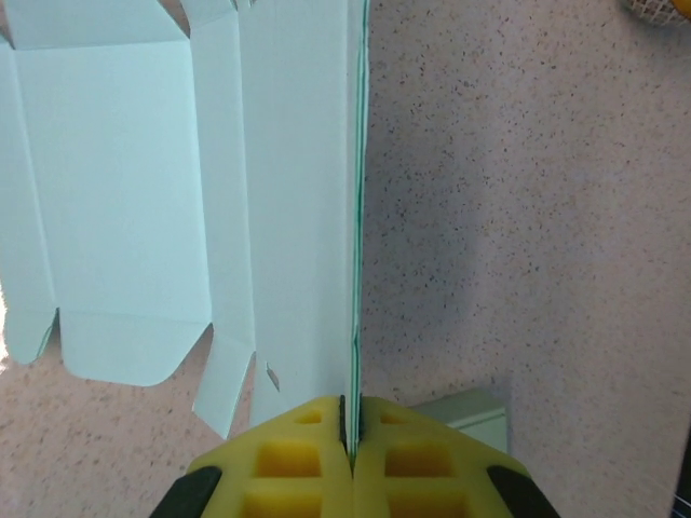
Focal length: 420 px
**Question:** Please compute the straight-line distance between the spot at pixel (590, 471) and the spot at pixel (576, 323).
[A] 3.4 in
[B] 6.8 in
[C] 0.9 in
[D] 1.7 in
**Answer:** [B] 6.8 in

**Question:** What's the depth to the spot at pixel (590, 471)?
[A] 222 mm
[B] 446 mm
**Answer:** [B] 446 mm

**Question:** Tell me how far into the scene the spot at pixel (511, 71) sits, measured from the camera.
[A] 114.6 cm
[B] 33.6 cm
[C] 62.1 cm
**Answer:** [B] 33.6 cm

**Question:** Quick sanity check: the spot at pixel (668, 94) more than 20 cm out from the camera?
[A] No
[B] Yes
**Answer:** [B] Yes

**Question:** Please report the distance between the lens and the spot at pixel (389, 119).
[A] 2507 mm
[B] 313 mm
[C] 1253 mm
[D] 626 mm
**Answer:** [B] 313 mm

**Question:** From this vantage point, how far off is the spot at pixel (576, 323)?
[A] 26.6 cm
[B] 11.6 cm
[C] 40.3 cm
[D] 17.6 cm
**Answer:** [C] 40.3 cm

